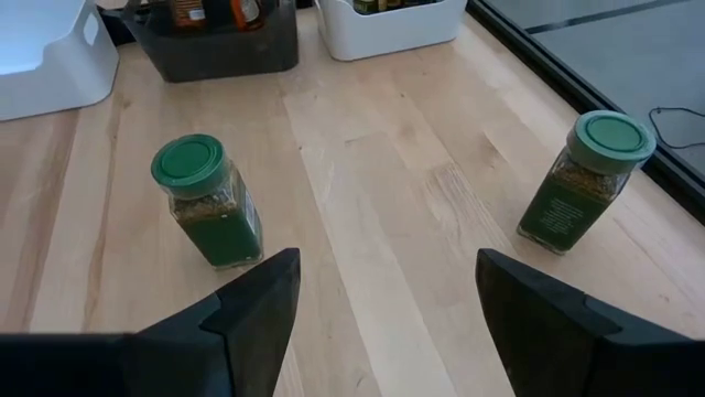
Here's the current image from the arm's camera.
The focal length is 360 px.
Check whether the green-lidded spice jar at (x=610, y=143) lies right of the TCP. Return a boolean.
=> true
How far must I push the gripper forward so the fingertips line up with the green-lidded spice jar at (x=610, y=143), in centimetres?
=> 11.2 centimetres
